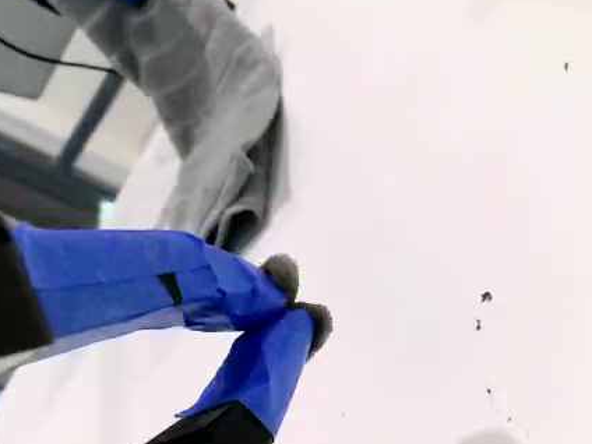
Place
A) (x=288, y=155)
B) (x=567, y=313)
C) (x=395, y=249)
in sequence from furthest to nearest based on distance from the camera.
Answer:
(x=288, y=155) → (x=395, y=249) → (x=567, y=313)

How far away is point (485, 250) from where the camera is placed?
180 mm

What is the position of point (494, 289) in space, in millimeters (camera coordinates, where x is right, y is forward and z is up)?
(55, 170, -19)

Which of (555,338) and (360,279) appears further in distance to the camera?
(360,279)

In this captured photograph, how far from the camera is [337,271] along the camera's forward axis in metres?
0.24

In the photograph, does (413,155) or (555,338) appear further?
(413,155)

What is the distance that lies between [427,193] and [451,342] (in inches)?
2.36

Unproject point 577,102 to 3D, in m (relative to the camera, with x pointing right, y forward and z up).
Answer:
(0.079, 0.173, 0.034)

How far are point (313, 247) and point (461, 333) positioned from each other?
10.5 cm

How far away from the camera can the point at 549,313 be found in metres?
0.15

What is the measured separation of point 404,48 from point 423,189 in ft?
0.28

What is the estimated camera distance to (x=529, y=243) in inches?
6.56

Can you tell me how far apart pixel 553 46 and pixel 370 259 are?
0.09m

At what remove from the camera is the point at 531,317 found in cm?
15.6

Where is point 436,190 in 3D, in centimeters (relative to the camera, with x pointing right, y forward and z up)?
(4.8, 21.3, 1.1)

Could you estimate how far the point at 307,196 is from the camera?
29.5 cm

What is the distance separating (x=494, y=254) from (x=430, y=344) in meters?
0.03

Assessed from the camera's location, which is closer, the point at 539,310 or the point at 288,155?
the point at 539,310

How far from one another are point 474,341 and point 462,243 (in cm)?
3.4

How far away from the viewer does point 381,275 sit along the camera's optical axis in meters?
0.22

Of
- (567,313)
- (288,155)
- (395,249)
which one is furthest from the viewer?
(288,155)

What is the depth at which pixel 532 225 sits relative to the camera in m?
0.17

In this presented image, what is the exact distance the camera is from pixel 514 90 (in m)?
0.20
